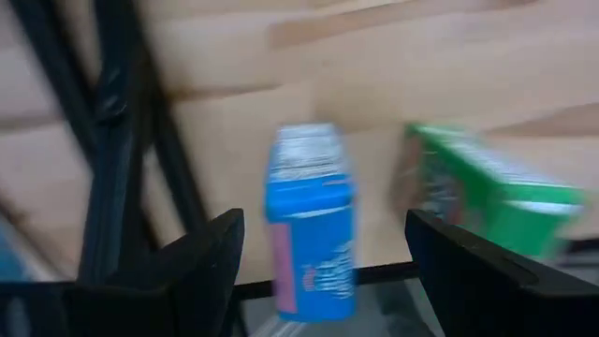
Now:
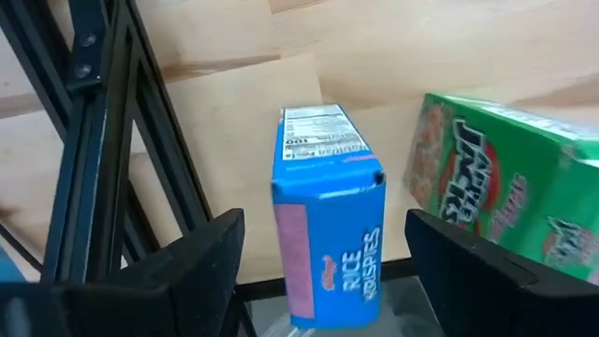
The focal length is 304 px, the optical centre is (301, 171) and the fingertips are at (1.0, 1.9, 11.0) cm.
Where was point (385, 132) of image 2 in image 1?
[370, 153]
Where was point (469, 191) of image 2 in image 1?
[438, 214]
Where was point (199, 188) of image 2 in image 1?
[199, 198]
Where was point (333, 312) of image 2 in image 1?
[313, 308]
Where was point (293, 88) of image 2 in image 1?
[289, 111]
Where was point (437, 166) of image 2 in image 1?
[413, 188]
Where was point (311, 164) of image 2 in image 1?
[296, 185]
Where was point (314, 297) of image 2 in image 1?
[296, 296]
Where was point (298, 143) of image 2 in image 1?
[286, 165]
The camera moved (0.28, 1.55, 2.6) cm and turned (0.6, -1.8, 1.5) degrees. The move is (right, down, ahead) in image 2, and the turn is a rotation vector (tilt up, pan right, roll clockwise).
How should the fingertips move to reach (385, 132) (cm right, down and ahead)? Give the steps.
In image 1: (370, 153)
Lens distortion: small
Corrected for the turn = (370, 153) rotated by (-0.6, 1.8, -1.5) degrees = (380, 154)
Shift in y = 154 - 132 = 22 px
Pixels from centre = 154 - 171 = -17 px
Depth = (focal length × move down - pixels from centre × move ahead) / shift = (304 × 1.55 - (-17) × 2.6) / 22 = (471.2 - (-44.2)) / 22 = 515.4 / 22 = 23.4 cm
Right of the camera = (x - centre x) × depth / focal length = (385 - 301) × 23.4 / 304 = 6.5 cm
Down from the camera = (y - centre y) × depth / focal length = (132 - 171) × 23.4 / 304 = -3.0 cm
From the fingertips = (right, down, depth) - fingertips = (6.5, -3.0, 23.4) - (1.0, 1.9, 11.0) = (5.5, -4.9, 12.4) cm
If I closed now, would that point be between the fingertips? no
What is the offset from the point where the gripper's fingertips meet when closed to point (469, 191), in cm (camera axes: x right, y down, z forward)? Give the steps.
In image 1: (438, 214)
Lens distortion: small
Corrected for the turn = (438, 214) rotated by (-0.6, 1.8, -1.5) degrees = (451, 214)
Shift in y = 214 - 191 = 23 px
Pixels from centre = 214 - 171 = 43 px
Depth = (focal length × move down - pixels from centre × move ahead) / shift = (304 × 1.55 - 43 × 2.6) / 23 = (471.2 - 111.8) / 23 = 359.4 / 23 = 15.6 cm
Right of the camera = (x - centre x) × depth / focal length = (469 - 301) × 15.6 / 304 = 8.6 cm
Down from the camera = (y - centre y) × depth / focal length = (191 - 171) × 15.6 / 304 = 1.0 cm
From the fingertips = (right, down, depth) - fingertips = (8.6, 1.0, 15.6) - (1.0, 1.9, 11.0) = (7.6, -0.9, 4.6) cm
If I closed now, would that point be between the fingertips? no
